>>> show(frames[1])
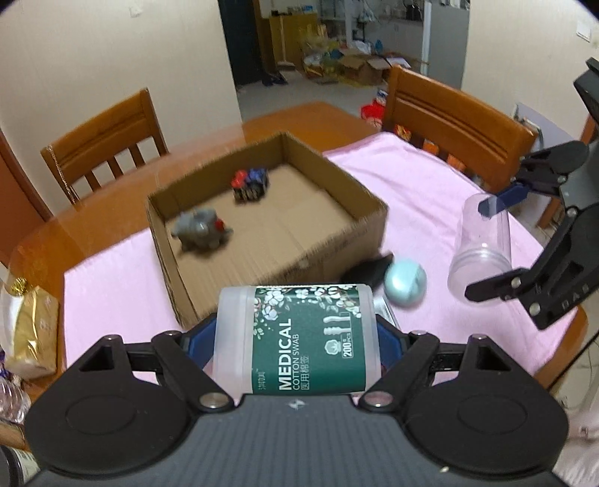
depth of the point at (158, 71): 1431 mm
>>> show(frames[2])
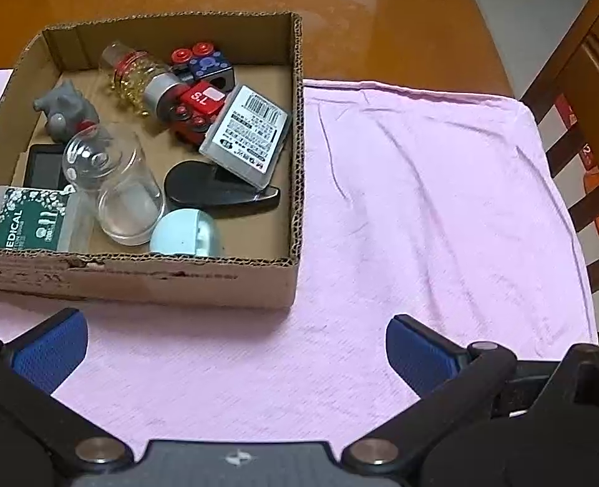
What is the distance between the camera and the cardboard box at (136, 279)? 276 mm
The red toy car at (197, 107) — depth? 351 mm
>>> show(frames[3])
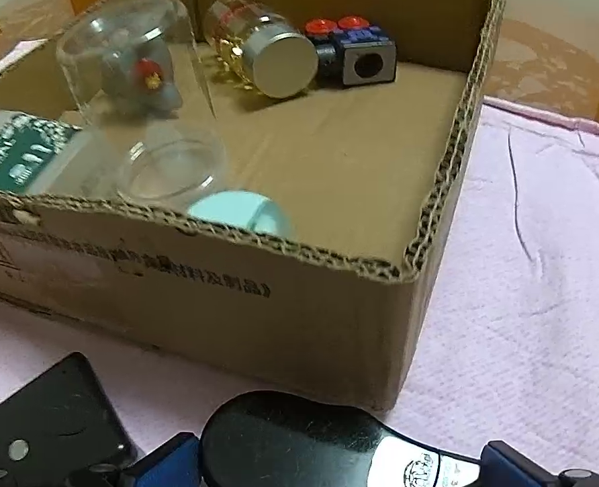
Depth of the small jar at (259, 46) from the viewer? 254 mm
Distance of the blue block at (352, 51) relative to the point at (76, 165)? 160 mm
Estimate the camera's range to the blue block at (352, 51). 270 mm
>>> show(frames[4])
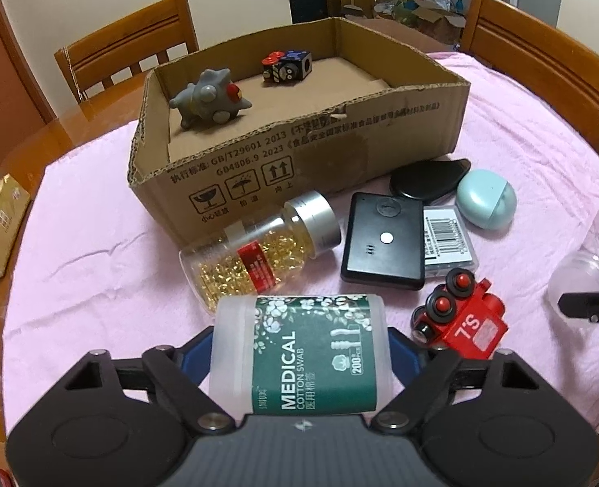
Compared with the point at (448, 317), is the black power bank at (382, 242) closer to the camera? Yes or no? No
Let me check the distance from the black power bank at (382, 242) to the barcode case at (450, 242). 50 mm
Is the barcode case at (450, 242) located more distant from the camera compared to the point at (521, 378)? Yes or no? Yes
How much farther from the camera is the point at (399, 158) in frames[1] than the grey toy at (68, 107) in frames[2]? 164 mm
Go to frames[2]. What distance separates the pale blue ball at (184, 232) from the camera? 307 mm
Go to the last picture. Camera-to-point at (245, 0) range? 1440 mm
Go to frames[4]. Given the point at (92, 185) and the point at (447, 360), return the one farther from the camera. The point at (92, 185)
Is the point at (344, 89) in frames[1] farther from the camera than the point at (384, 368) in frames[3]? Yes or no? Yes
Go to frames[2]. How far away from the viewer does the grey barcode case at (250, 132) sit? 336 mm
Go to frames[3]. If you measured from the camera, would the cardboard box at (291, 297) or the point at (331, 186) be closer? The cardboard box at (291, 297)
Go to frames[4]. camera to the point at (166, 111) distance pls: 312 mm
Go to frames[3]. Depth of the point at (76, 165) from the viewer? 199 mm
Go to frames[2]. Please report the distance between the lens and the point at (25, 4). 483 mm
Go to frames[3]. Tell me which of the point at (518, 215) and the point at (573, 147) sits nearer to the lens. The point at (518, 215)
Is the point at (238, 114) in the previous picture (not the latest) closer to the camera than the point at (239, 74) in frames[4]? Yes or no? Yes
